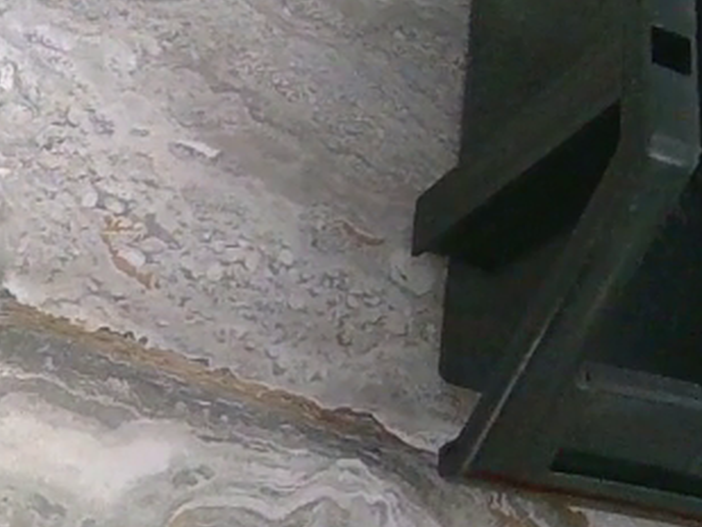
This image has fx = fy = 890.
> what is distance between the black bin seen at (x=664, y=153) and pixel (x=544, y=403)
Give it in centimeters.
4.4 cm
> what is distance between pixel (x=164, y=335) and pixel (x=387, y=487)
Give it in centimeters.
5.4 cm
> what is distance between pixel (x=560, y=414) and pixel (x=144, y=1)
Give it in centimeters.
12.3 cm
